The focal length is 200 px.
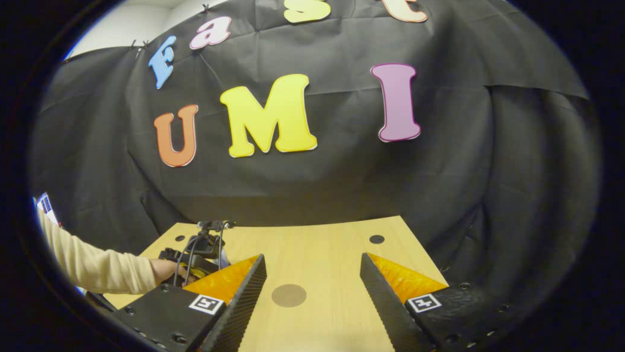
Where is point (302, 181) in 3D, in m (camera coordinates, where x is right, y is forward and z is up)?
(-0.038, 0.719, -0.023)

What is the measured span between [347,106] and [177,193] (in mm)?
899

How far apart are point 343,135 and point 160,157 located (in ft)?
2.96

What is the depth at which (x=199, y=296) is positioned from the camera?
0.07m

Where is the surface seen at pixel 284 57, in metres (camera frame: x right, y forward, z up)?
(-0.112, 0.614, 0.526)

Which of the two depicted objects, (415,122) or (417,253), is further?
(415,122)

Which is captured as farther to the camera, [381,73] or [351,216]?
[351,216]

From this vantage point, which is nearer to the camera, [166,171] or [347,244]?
[347,244]

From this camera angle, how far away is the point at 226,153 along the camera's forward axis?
72.3 centimetres

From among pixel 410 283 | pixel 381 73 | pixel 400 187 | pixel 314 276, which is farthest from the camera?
pixel 400 187

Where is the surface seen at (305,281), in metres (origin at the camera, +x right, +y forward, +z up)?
(-0.020, 0.489, -0.352)

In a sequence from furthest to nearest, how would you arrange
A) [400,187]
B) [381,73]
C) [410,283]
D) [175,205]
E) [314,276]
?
[175,205] > [400,187] > [381,73] > [314,276] > [410,283]

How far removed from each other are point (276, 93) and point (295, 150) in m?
0.26

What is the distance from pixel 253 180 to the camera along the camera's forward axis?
735 mm

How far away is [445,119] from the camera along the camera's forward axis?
58.3 cm

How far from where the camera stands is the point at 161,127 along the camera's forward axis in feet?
2.39

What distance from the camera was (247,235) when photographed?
0.74m

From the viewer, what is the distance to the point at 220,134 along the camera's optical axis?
0.71 meters

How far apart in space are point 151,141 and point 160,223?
53.0 cm

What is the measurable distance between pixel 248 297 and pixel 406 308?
95mm

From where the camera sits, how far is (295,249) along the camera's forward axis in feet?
2.10

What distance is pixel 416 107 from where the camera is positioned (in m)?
0.59

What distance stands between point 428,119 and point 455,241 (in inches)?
27.00
